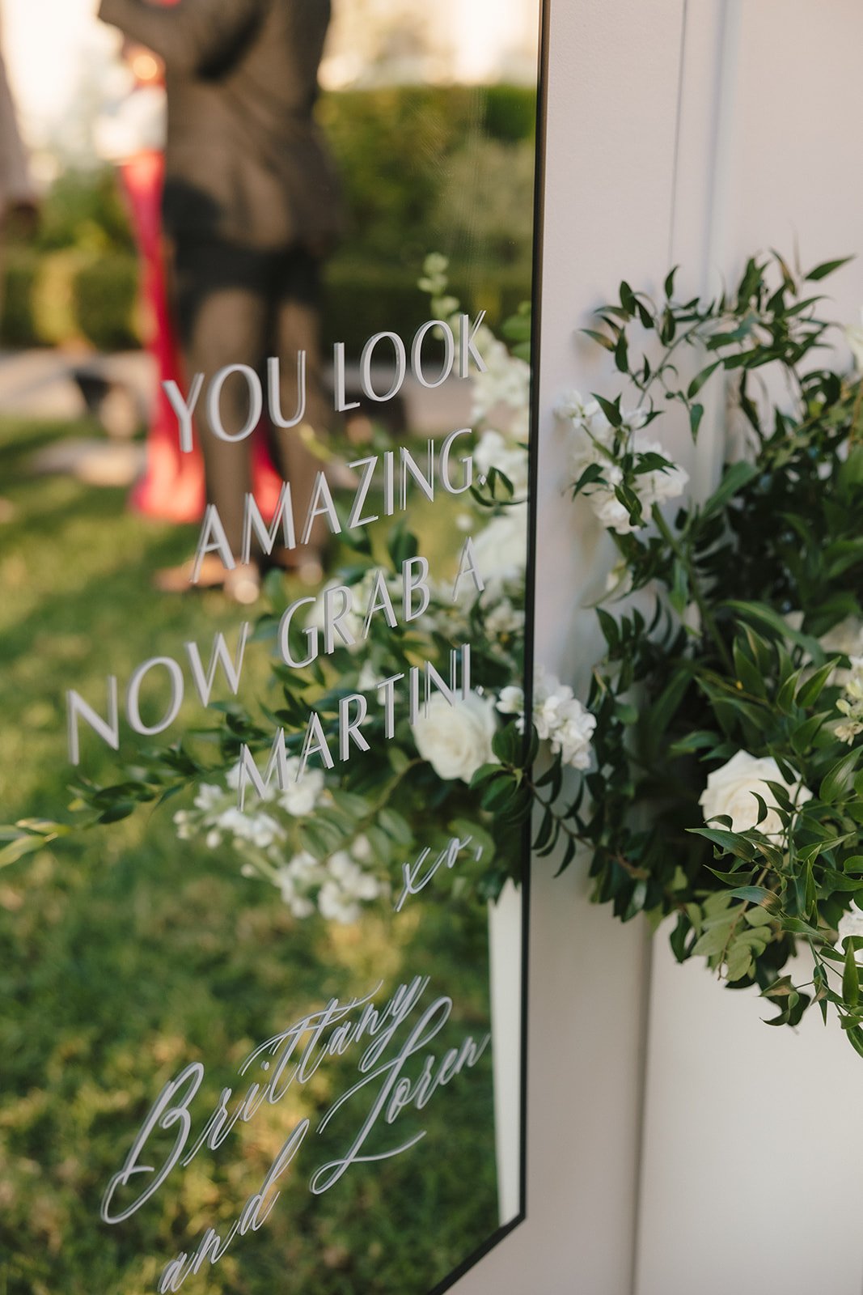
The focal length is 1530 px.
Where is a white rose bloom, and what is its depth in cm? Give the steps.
Pixel: (744, 790)
Opposite edges: (703, 791), (810, 798)
Size in the image = sqrt((810 - 703)^2 + (798 - 791)^2) = 107 px
Physical size ≈ 7.5 cm
Distance from the camera = focal length * physical size / size in the image = 1530 * 7.5 / 107 = 107.2 cm
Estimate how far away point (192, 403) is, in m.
0.833
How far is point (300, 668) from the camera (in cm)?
96.4
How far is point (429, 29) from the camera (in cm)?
91.6
